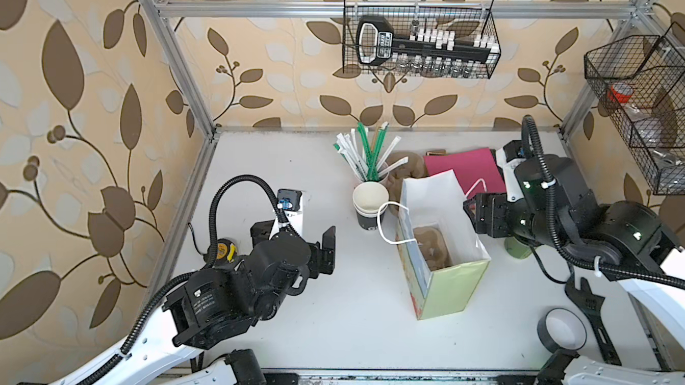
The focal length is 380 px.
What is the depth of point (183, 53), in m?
1.054
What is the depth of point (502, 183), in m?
1.033
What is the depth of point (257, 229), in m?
0.610
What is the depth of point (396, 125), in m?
1.249
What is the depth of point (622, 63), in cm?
98.1
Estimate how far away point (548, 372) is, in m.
0.666
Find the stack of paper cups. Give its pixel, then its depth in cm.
(369, 197), 91.7 cm
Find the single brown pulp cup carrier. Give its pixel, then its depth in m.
(430, 240), 0.955 m
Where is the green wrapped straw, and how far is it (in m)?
(373, 151), 0.975 m
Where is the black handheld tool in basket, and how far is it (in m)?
(376, 42), 0.853 m
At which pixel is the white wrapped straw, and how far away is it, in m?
(348, 146), 0.943 m
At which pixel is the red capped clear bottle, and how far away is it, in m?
(618, 92), 0.882 m
